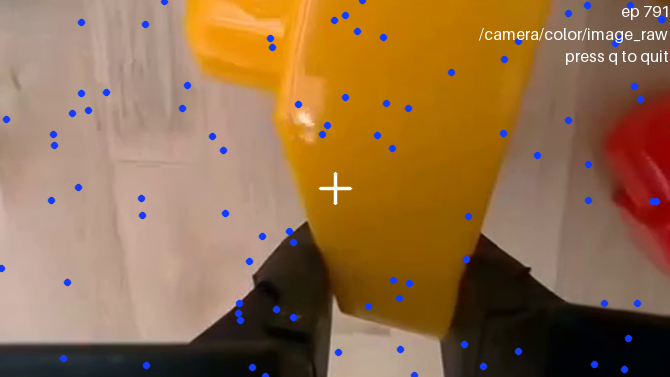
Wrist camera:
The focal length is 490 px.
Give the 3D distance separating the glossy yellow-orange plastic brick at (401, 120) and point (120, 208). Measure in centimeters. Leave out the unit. 12.2
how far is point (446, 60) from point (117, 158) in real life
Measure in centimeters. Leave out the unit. 12.3
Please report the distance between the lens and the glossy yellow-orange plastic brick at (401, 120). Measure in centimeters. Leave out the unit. 7.2
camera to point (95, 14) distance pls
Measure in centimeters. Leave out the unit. 14.1
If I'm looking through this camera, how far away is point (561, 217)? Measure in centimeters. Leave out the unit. 13.8
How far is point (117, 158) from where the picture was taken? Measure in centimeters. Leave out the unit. 15.5
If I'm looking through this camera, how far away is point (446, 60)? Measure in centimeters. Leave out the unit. 6.8
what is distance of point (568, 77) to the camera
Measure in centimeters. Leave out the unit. 12.6
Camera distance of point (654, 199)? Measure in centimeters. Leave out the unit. 11.0
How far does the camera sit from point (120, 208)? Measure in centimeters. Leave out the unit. 16.1
